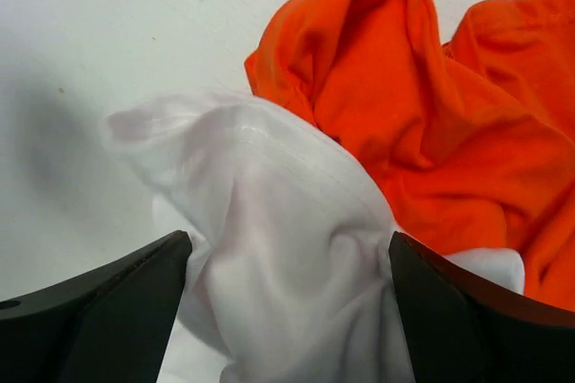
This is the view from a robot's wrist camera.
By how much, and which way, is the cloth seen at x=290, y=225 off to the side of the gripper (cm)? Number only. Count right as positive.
0.1
